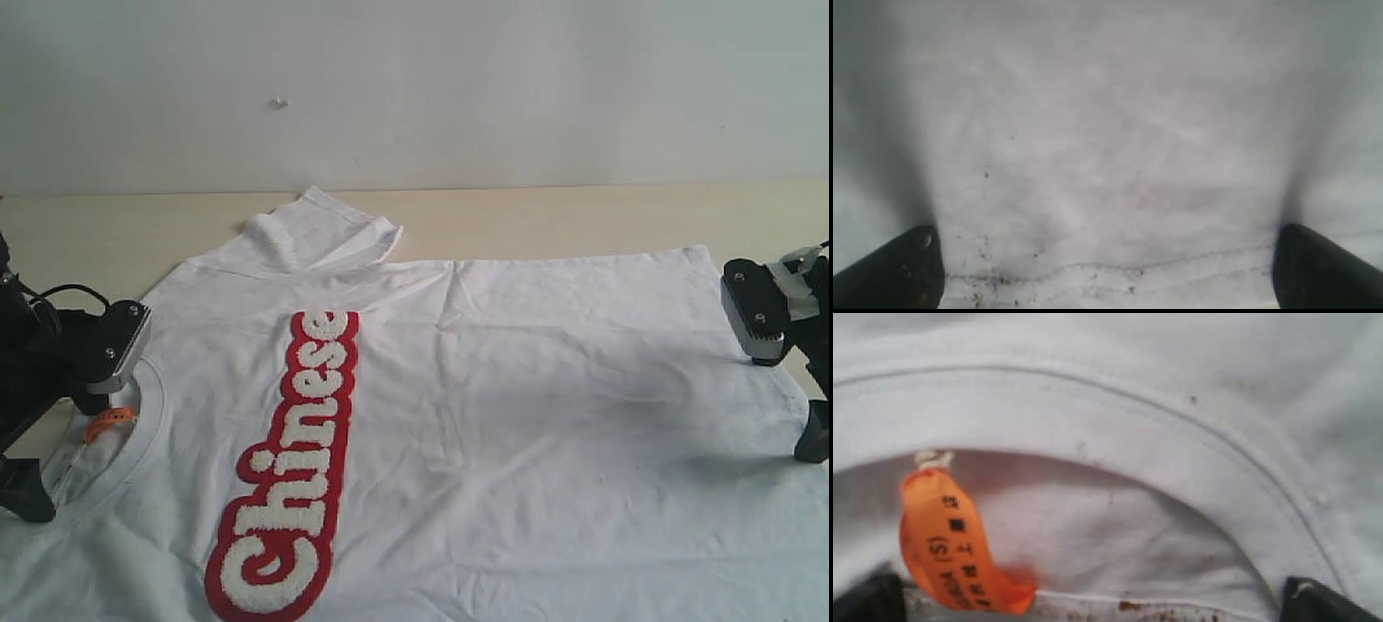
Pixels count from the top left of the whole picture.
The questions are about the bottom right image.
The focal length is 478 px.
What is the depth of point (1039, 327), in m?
0.11
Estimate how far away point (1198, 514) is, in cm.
11.3
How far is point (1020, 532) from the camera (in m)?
0.11
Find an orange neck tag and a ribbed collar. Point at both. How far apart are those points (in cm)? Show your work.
Orange neck tag: pixel (946, 544), depth: about 9.4 cm
Ribbed collar: pixel (1102, 418), depth: about 10.8 cm
Offset across the image: about 4.1 cm
Depth offset = 10.8 - 9.4 = 1.4 cm
Distance = sqrt(offset across the image^2 + depth offset^2) = sqrt(4.1^2 + 1.4^2) = 4.3 cm
